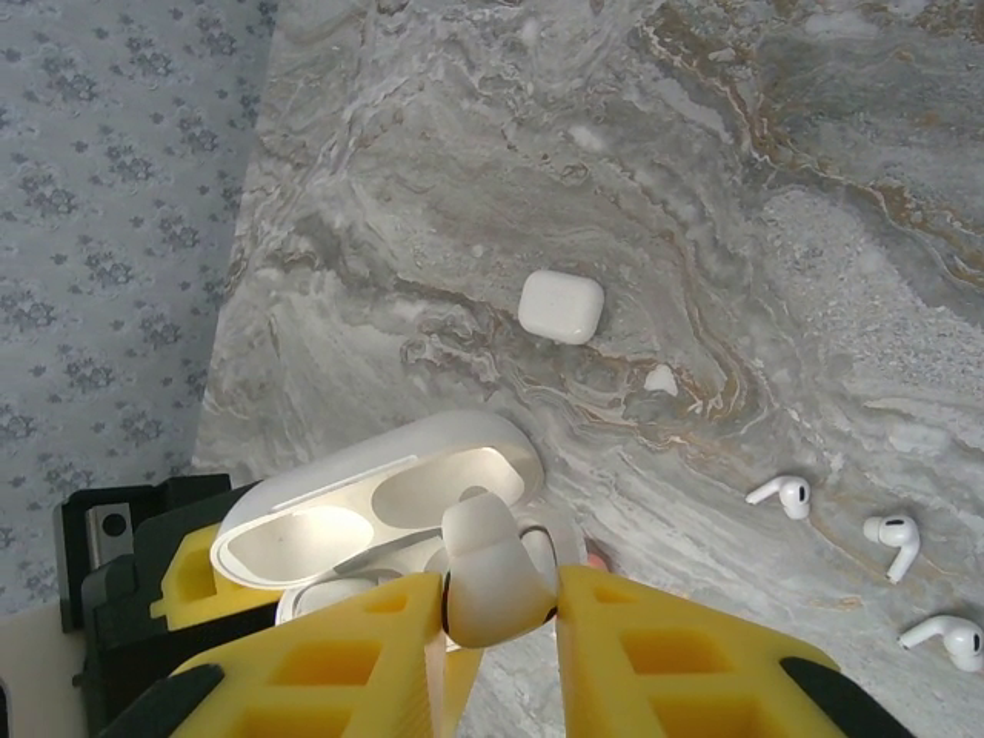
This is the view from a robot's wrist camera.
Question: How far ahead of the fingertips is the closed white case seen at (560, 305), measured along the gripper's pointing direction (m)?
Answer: 0.306 m.

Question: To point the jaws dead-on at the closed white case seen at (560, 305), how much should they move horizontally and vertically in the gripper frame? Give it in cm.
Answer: Right by 4.4 cm, down by 5.8 cm.

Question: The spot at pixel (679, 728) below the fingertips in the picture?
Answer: Yes.

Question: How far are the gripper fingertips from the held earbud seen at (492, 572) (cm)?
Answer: 1.0 cm.

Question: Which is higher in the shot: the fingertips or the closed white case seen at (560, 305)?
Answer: The closed white case seen at (560, 305).

